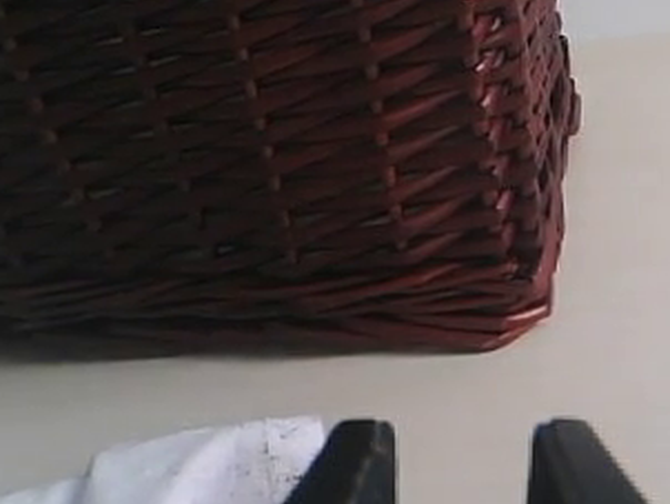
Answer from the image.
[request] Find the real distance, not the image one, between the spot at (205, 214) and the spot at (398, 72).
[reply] ~99 millimeters
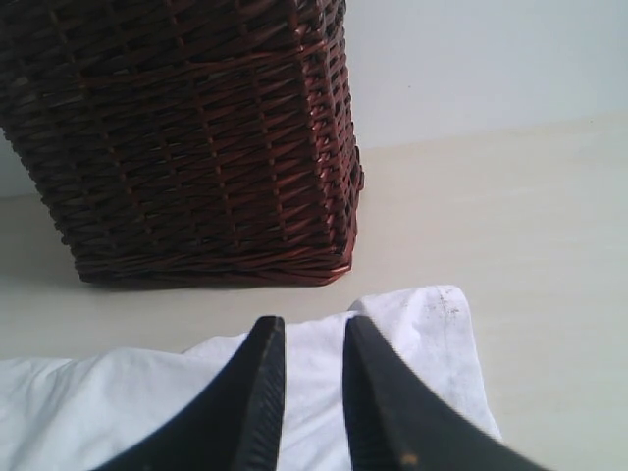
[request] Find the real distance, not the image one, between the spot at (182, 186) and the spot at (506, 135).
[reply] ~424 millimeters
